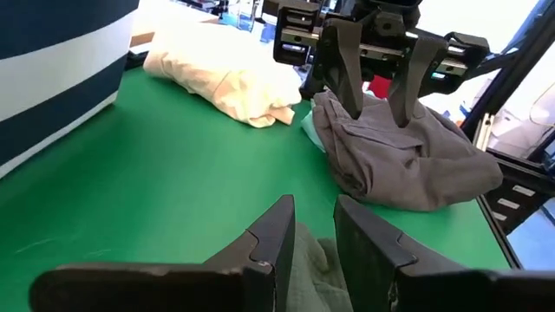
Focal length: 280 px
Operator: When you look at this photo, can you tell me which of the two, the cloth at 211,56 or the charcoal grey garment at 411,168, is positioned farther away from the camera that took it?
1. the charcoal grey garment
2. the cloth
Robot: 2. the cloth
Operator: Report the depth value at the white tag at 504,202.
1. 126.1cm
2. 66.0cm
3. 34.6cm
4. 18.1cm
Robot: 2. 66.0cm
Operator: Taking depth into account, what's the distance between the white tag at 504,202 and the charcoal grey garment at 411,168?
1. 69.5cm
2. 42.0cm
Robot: 2. 42.0cm
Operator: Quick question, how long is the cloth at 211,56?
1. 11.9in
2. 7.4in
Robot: 1. 11.9in
